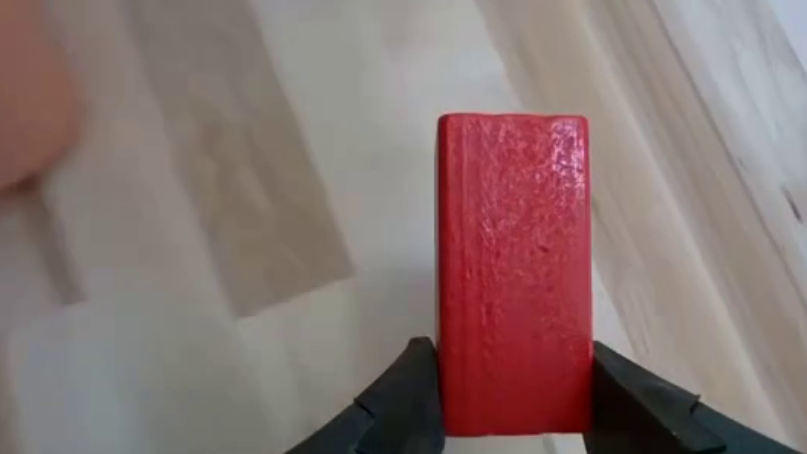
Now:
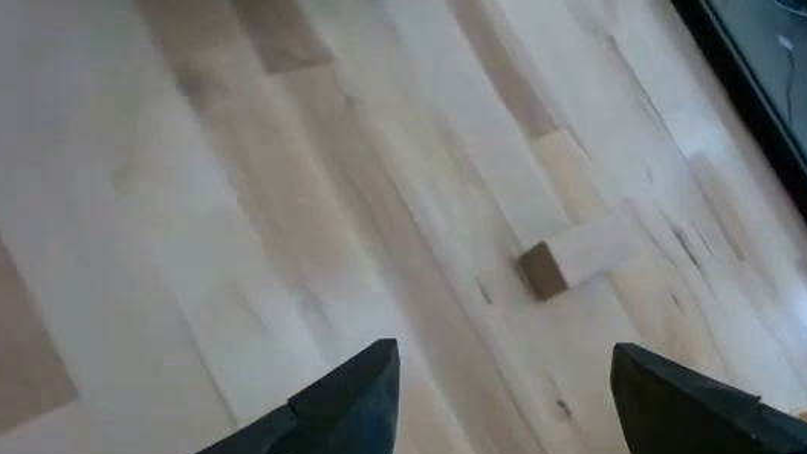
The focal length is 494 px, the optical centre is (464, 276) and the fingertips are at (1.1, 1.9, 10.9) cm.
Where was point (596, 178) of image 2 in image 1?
out of view
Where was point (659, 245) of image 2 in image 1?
out of view
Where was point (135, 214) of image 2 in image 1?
[409, 86]
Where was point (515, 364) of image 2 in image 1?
out of view
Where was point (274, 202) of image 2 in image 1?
[543, 80]
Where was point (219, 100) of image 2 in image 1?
out of view
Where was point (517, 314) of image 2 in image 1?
out of view
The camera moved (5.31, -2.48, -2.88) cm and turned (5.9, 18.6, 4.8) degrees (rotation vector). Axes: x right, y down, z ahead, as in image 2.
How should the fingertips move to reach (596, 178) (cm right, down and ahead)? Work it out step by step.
In image 1: out of view, so can't triangulate
Depth by eye ≈ 33.4 cm
Right of the camera = (x - centre x) × depth / focal length = (596 - 464) × 33.4 / 494 = 8.9 cm
Down from the camera = (y - centre y) × depth / focal length = (178 - 276) × 33.4 / 494 = -6.6 cm
Offset = (right, down, depth) - fingertips = (8.9, -6.6, 33.4) - (1.1, 1.9, 10.9) = (7.8, -8.5, 22.5) cm
Between the fingers? no
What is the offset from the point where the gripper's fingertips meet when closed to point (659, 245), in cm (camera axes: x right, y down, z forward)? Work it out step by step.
In image 1: out of view, so can't triangulate
Depth by eye ≈ 34.0 cm
Right of the camera = (x - centre x) × depth / focal length = (659 - 464) × 34.0 / 494 = 13.4 cm
Down from the camera = (y - centre y) × depth / focal length = (245 - 276) × 34.0 / 494 = -2.1 cm
Offset = (right, down, depth) - fingertips = (13.4, -2.1, 34.0) - (1.1, 1.9, 10.9) = (12.3, -4.0, 23.1) cm
Between the fingers? no
